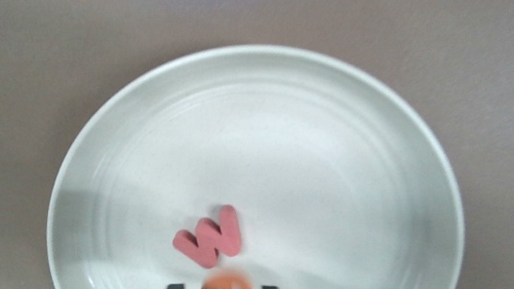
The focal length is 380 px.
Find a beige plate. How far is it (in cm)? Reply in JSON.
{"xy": [324, 159], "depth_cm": 18.8}
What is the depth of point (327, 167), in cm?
19.0
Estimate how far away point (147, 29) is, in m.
0.176
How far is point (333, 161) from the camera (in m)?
0.188
